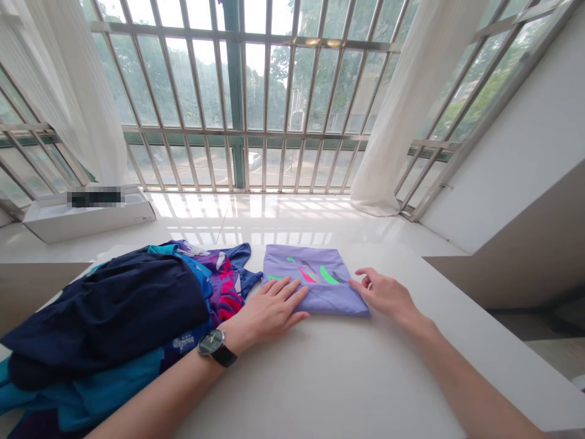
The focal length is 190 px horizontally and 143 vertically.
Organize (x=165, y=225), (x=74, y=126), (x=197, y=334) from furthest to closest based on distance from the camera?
(x=165, y=225) → (x=74, y=126) → (x=197, y=334)

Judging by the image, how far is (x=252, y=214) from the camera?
1305 millimetres

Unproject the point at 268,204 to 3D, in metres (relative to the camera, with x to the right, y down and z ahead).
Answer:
(-0.162, -0.130, 1.229)

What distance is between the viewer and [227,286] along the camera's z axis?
0.376 meters

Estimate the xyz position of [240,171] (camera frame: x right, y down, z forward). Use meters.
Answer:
(-0.319, -0.382, 1.115)

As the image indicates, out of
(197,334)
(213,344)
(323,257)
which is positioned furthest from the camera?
(323,257)

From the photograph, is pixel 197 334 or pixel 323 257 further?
pixel 323 257

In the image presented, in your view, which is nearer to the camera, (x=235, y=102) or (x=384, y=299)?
(x=384, y=299)

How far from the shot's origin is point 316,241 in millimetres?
1550

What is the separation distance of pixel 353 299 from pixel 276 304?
16.7cm

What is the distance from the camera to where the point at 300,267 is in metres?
0.492

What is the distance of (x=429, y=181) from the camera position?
0.906 metres

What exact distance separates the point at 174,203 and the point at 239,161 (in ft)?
1.852

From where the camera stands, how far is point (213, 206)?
1.219 m

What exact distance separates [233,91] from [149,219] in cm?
85.5

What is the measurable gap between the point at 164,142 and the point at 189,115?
20.7 cm

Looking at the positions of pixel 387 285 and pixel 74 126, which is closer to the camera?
pixel 387 285

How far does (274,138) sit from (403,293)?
3.321ft

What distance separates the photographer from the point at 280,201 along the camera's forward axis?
1.203 meters

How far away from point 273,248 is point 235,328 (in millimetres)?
282

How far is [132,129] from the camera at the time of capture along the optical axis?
0.833m

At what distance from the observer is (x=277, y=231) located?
1.431m

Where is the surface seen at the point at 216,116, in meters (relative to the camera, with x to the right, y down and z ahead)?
(-0.394, -0.699, 0.929)
